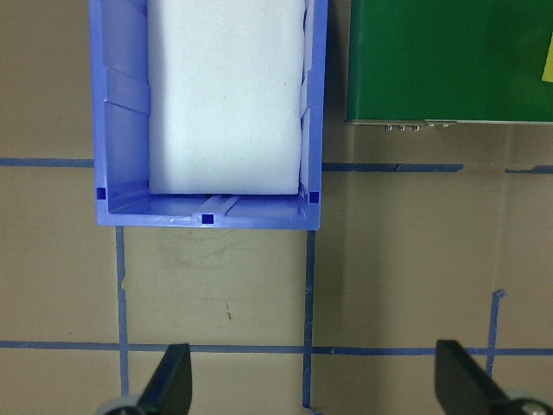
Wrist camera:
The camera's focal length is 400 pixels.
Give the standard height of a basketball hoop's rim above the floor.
A standard basketball rim is 10 feet (about 3.05 m) above the floor.
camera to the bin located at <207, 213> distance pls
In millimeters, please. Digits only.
367
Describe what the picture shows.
A blue bin holding a white padded sheet sits beside a green object on a brown surface marked with blue tape, with dark gripper fingers at the bottom edge.
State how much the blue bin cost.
Can't tell from the photo.
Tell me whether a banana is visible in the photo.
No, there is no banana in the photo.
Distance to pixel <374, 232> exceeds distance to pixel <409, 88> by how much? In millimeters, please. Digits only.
96
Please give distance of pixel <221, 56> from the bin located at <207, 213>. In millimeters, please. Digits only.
187
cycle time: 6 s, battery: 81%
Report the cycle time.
The cycle time is 6 s.
